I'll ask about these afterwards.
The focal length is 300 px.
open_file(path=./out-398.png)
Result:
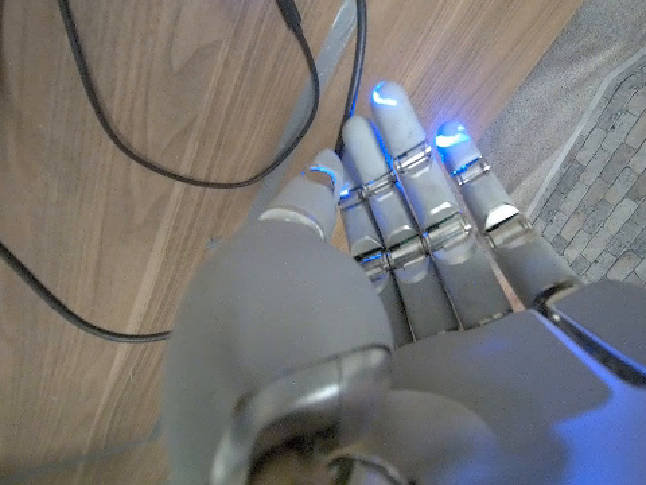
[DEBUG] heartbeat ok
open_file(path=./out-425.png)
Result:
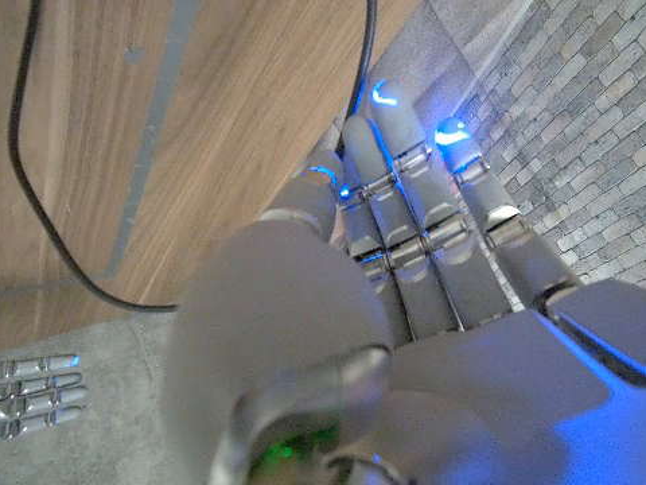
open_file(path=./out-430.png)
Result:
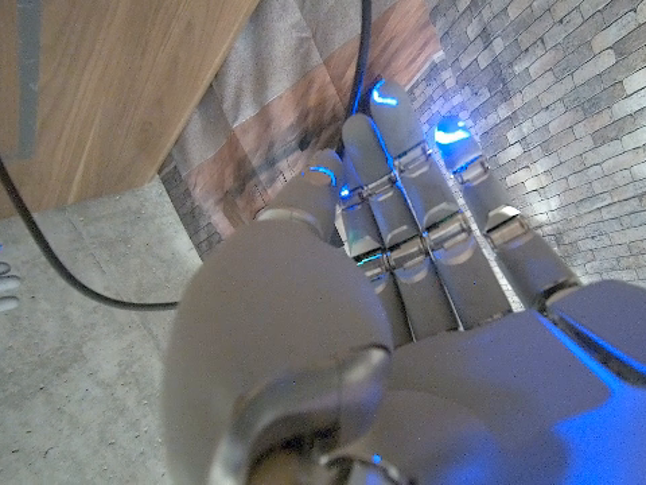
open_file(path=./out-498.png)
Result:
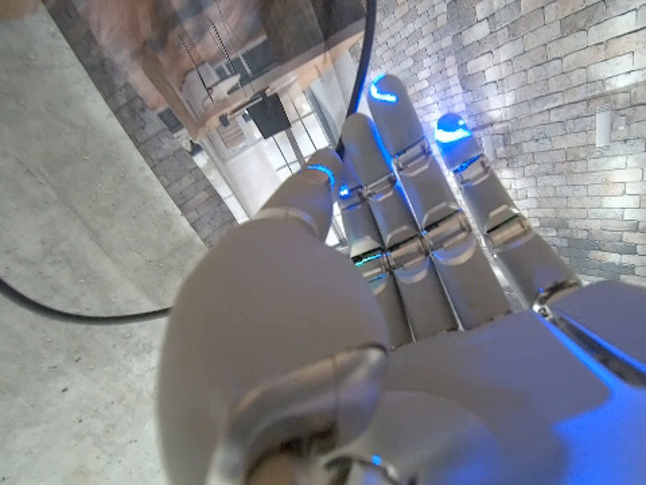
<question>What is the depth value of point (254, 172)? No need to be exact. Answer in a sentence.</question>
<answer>The camera is 643 millimeters from point (254, 172).</answer>
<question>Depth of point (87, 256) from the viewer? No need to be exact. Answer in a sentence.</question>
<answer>It's 737 millimeters away.</answer>
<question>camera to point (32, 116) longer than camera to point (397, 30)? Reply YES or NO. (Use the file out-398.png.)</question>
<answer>NO</answer>
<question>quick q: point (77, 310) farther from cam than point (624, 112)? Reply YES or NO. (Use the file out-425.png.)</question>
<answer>YES</answer>
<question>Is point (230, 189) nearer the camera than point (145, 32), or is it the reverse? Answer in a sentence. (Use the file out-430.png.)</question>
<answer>Point (145, 32) sits closer.</answer>
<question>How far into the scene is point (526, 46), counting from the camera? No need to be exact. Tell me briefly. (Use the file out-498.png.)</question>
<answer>Approximately 334 millimeters.</answer>
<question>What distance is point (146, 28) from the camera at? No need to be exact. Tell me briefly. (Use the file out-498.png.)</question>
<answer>Approximately 599 millimeters.</answer>
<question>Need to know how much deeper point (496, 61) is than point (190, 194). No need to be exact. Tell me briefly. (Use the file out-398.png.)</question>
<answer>Something like 47 millimeters.</answer>
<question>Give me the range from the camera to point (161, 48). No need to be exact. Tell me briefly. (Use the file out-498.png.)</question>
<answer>603 millimeters.</answer>
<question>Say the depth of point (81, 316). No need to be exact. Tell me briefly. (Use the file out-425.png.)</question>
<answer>Maybe 682 millimeters.</answer>
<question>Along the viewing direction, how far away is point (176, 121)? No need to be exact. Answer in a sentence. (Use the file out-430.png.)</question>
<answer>That's 676 millimeters.</answer>
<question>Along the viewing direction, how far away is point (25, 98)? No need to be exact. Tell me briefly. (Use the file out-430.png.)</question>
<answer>Estimated at 454 millimeters.</answer>
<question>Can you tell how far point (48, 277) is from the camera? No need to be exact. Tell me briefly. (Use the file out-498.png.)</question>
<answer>694 millimeters from the camera.</answer>
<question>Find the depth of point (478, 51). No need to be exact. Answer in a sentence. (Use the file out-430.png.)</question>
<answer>That's 364 millimeters.</answer>
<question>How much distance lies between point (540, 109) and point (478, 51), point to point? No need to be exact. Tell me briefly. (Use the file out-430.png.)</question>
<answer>Around 102 millimeters, point to point.</answer>
